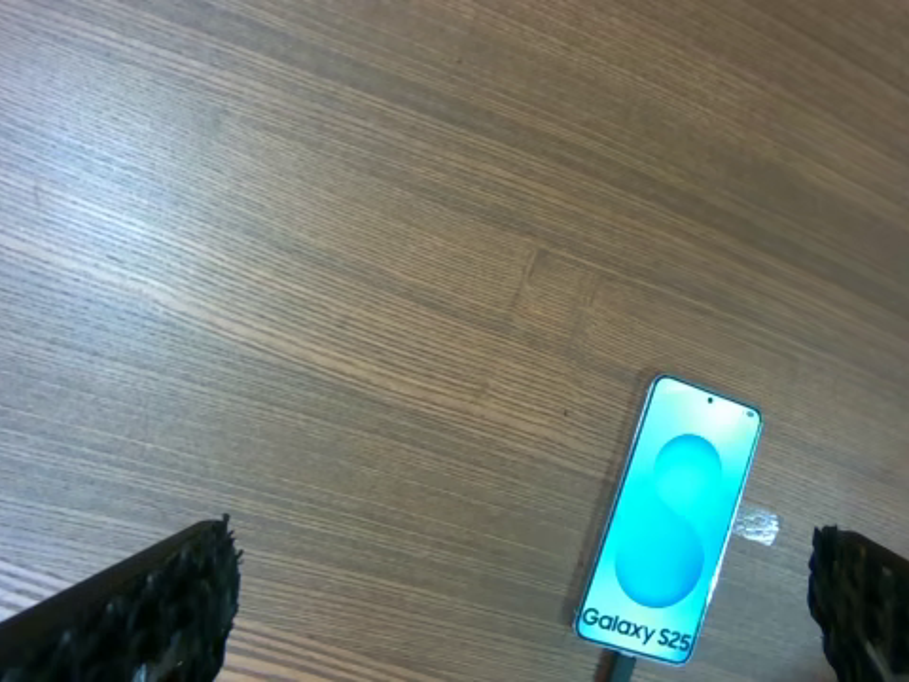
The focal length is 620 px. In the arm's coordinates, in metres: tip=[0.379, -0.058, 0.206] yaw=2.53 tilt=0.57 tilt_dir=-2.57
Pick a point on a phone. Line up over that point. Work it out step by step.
Phone: pixel (654, 580)
Where the gripper would land: (428, 437)
Gap right in the picture ≈ 0.121 m
Gap up in the picture ≈ -0.076 m
Picture right, in the arm's axes = (cos(yaw), sin(yaw)) = (cos(2.53), sin(2.53)) = (-0.819, 0.574)
Picture up, in the arm's axes = (-sin(yaw), cos(yaw)) = (-0.574, -0.819)
Move = gap right · picture right + gap up · picture up = 0.121 · (-0.819, 0.574) + (-0.076) · (-0.574, -0.819) = (-0.055, 0.132) m
Target = tip + move = (0.379, -0.058) + (-0.055, 0.132) = (0.324, 0.074) m
Distance to move = √((-0.055)² + 0.132²) = 0.143 m
Lined up before the move (within 0.02 m)? 0.143 ≥ 0.02, so no
